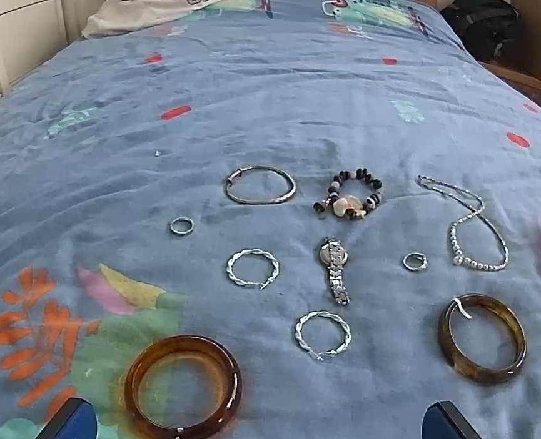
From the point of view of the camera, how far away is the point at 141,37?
1027mm

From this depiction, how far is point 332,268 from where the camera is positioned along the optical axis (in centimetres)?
30.2

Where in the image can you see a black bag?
[480,22]

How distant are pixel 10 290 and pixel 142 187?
0.166 meters

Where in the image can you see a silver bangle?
(259, 184)

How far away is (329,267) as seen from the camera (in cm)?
30.2

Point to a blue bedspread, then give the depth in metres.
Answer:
(251, 103), 0.553 metres

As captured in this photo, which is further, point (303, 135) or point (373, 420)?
point (303, 135)

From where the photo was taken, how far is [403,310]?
26.8cm

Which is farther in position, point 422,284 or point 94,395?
point 422,284

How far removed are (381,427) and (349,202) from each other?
20.6 centimetres

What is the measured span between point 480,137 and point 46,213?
59.2cm

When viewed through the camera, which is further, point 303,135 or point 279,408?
point 303,135

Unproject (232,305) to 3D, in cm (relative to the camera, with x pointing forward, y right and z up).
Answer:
(27.0, -2.7, -6.1)

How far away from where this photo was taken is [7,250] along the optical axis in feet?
1.029

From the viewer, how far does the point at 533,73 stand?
1451 mm

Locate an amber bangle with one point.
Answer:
(184, 391)

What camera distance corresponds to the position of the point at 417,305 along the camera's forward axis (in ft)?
0.888

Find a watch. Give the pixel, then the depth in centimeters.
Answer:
(334, 268), 30.2 centimeters

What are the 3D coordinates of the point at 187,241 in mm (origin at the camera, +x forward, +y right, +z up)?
(318, -70, -18)

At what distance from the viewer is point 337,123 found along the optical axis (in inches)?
19.76

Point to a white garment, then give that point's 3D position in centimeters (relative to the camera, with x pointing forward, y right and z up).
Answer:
(157, 4), at (121.7, -39.5, 81.1)

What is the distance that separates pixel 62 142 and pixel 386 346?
0.487 meters
